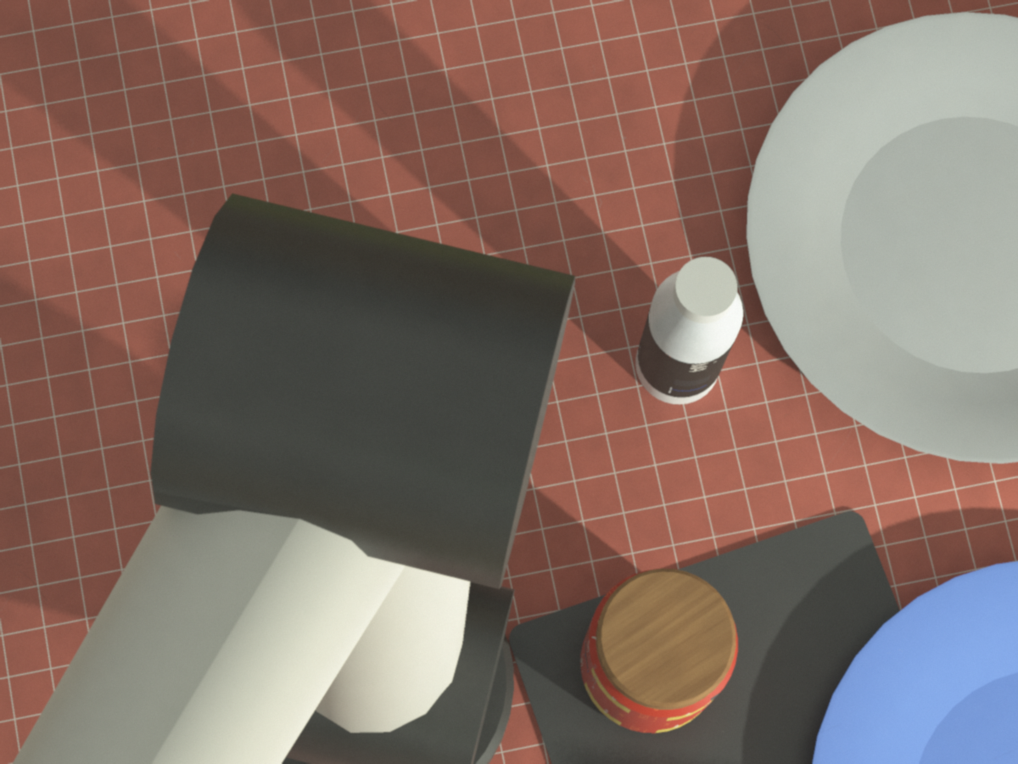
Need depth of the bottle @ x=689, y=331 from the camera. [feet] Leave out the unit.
3.7
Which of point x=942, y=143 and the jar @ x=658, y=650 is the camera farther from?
point x=942, y=143
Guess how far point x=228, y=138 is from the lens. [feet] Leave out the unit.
4.1
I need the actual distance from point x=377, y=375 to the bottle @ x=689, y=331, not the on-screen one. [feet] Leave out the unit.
1.5
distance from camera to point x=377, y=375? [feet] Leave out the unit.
2.3
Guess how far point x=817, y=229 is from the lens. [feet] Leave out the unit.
4.1
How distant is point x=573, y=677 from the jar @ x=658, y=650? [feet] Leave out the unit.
0.4
